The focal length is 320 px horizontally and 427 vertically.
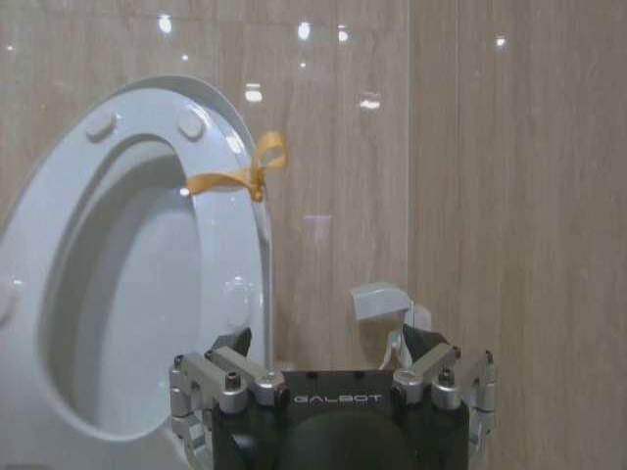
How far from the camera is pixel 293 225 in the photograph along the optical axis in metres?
0.755

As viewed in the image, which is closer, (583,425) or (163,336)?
(583,425)

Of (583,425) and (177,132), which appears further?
(177,132)

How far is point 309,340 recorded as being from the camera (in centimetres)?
73.8

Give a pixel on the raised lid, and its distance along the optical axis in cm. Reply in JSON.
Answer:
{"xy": [147, 273], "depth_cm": 45.2}

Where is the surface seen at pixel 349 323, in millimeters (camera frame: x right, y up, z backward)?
(77, -147, -742)

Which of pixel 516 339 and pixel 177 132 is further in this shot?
pixel 177 132

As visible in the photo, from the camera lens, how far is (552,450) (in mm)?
311

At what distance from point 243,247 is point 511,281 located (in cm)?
32.5

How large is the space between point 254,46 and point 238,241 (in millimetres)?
536

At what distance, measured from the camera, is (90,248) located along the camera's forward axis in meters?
0.431

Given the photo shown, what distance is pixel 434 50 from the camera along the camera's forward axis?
2.051 feet

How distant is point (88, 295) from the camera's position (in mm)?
434

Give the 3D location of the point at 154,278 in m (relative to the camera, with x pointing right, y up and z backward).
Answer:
(-0.231, -0.042, -0.451)

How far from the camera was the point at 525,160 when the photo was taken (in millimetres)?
357

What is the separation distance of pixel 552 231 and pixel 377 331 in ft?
1.528

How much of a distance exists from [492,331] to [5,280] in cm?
61.7

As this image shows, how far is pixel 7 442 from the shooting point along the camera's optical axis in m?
0.379
